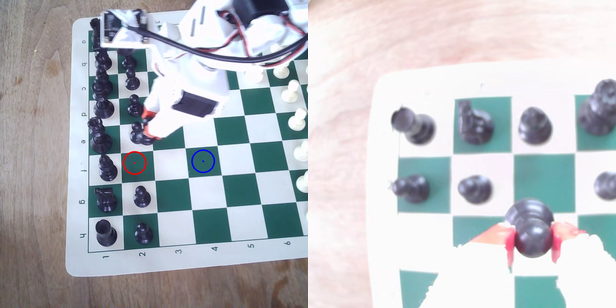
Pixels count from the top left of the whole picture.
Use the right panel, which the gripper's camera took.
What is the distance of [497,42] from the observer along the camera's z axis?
0.226m

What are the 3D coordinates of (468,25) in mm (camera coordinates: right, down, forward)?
(2, -91, 233)

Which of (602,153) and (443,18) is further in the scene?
(443,18)

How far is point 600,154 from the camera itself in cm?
19.8

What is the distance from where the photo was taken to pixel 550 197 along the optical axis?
20.2 centimetres

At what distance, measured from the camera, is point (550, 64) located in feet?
0.703

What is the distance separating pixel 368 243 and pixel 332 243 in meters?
0.034

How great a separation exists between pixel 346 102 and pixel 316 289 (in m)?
0.150

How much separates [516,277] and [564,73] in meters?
0.131

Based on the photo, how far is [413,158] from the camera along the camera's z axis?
22.7 centimetres

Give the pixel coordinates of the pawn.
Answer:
(531,228)

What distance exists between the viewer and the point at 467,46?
0.757ft

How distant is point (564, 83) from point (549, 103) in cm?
1.7

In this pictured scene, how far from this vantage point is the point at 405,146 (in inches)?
9.05

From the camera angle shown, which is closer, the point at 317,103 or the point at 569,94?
the point at 569,94

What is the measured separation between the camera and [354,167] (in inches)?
9.39

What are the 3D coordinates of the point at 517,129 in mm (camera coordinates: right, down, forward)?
(34, -15, 213)
